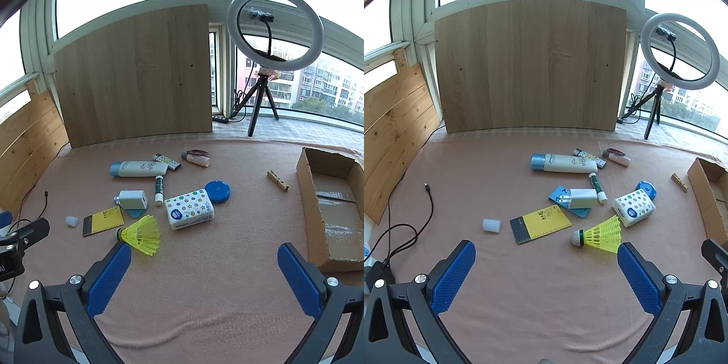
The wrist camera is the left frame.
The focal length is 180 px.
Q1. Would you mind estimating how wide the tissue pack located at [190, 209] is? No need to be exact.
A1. about 74 millimetres

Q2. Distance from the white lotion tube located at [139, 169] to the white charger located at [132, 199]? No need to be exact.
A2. about 96 millimetres

